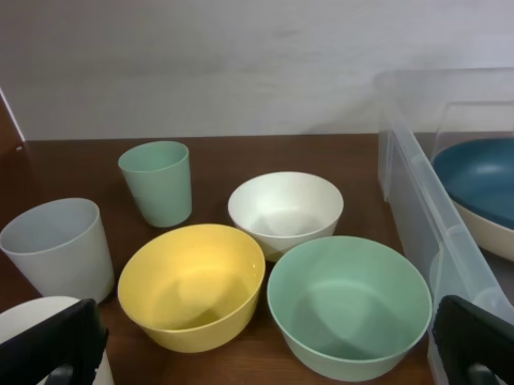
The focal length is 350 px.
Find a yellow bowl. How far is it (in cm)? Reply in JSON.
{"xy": [190, 283], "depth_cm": 31.0}
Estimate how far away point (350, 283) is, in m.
0.32
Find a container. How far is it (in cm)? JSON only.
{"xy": [447, 107], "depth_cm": 43.3}
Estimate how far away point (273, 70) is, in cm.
57.0
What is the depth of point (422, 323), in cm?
23.5
